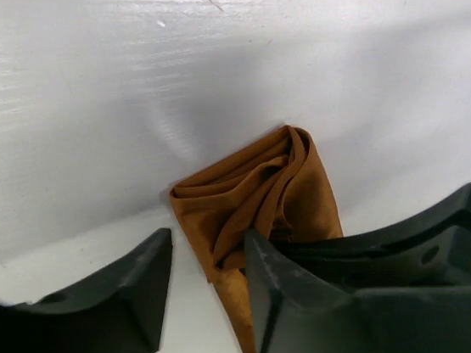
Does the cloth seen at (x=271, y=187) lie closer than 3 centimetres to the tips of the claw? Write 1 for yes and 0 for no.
0

